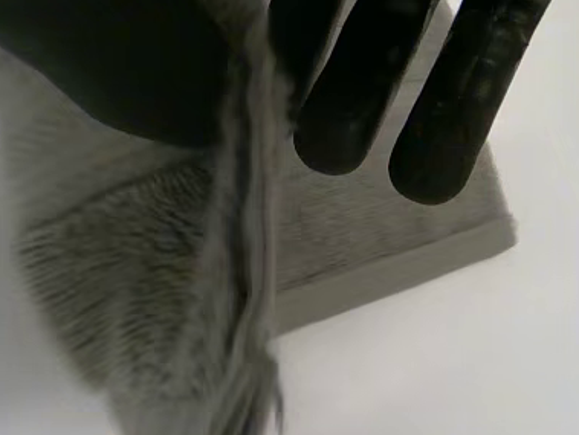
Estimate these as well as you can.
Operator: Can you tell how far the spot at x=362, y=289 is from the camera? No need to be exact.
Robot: 378 millimeters
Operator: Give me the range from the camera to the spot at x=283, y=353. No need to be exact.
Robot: 351 millimeters
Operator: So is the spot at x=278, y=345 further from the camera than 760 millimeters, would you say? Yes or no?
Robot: No
